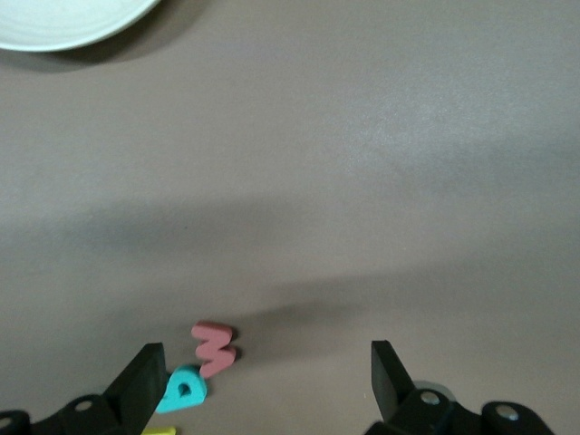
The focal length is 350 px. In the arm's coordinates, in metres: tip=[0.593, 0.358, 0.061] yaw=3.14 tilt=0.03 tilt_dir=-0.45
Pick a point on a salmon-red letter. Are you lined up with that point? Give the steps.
Salmon-red letter: pixel (214, 348)
Where the gripper would land: (277, 300)
Error right in the picture ≈ -0.040 m
Error up in the picture ≈ -0.029 m
Picture right, in the arm's axes = (cos(yaw), sin(yaw)) = (cos(3.14), sin(3.14)) = (-1.000, 0.002)
Picture up, in the arm's axes = (-sin(yaw), cos(yaw)) = (-0.002, -1.000)
Move = error right × picture right + error up × picture up = -0.040 × (-1.000, 0.002) + (-0.029) × (-0.002, -1.000) = (0.040, 0.029) m
New position = tip + move = (0.593, 0.358) + (0.040, 0.029) = (0.633, 0.387) m
Distance to move = √(0.040² + 0.029²) = 0.049 m
Lined up (within 0.02 m)? 0.049 ≥ 0.02, so no
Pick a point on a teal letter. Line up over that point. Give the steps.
Teal letter: pixel (184, 388)
Where the gripper would land: (277, 300)
Error right in the picture ≈ -0.062 m
Error up in the picture ≈ -0.058 m
Picture right, in the arm's axes = (cos(yaw), sin(yaw)) = (cos(3.14), sin(3.14)) = (-1.000, 0.002)
Picture up, in the arm's axes = (-sin(yaw), cos(yaw)) = (-0.002, -1.000)
Move = error right × picture right + error up × picture up = -0.062 × (-1.000, 0.002) + (-0.058) × (-0.002, -1.000) = (0.062, 0.058) m
New position = tip + move = (0.593, 0.358) + (0.062, 0.058) = (0.655, 0.416) m
Distance to move = √(0.062² + 0.058²) = 0.085 m
Lined up before the move (within 0.02 m)? 0.085 ≥ 0.02, so no
